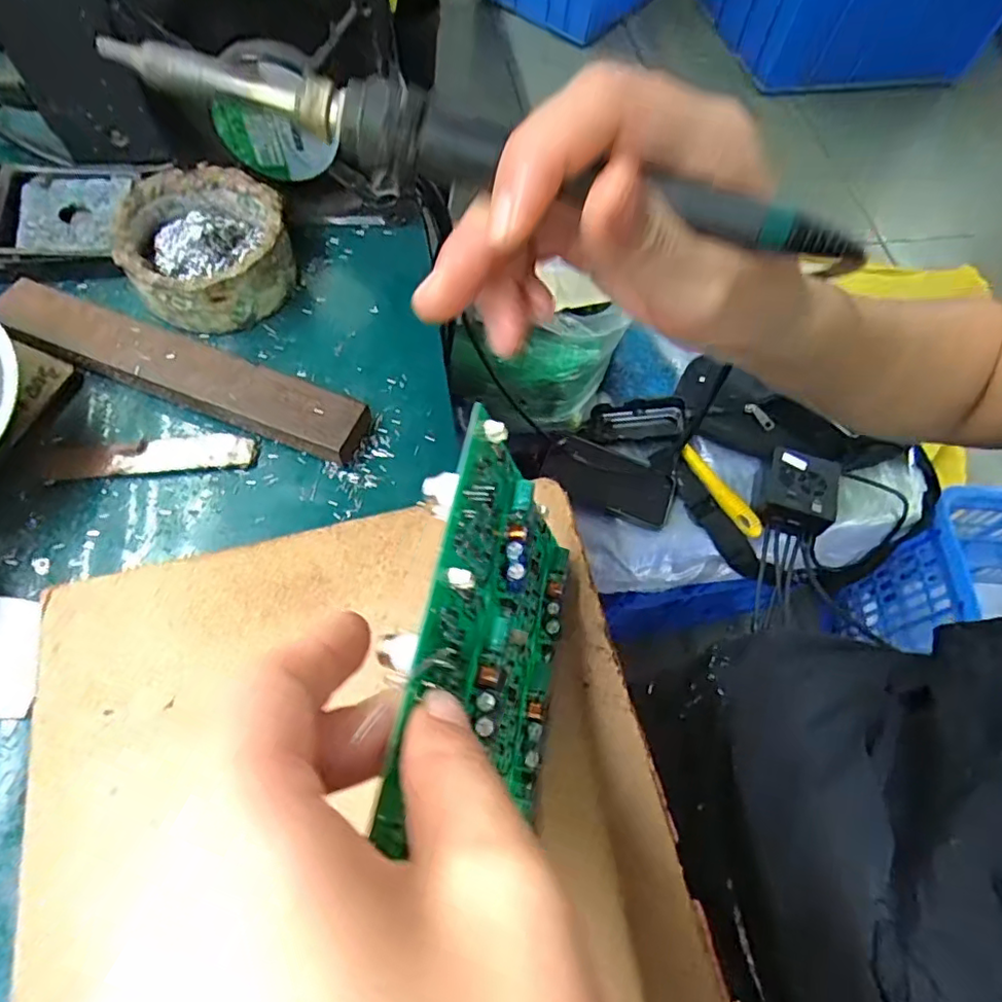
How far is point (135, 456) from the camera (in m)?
0.28
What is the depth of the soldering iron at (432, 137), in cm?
15.7
